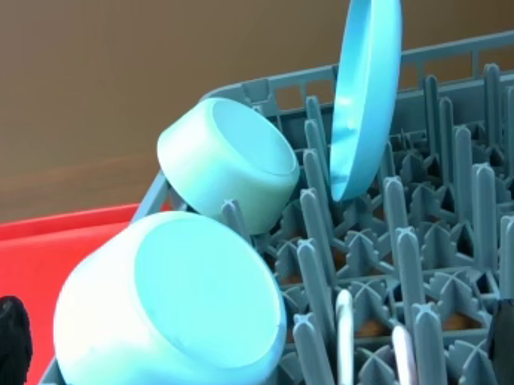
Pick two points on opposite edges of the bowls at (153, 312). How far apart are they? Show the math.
Real size ≈ 11.0 cm
Edges: (55, 312), (284, 312)
Size in pixels = 284 - 55 = 229 px
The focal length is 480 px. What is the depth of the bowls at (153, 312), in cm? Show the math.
Depth = focal length · real size / size in pixels = 480 · 11.0 / 229 = 23.1 cm
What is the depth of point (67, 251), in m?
0.475
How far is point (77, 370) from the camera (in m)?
0.203
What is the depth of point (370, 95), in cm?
29.1
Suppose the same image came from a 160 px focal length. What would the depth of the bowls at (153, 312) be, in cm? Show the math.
Depth = focal length · real size / size in pixels = 160 · 11.0 / 229 = 7.7 cm
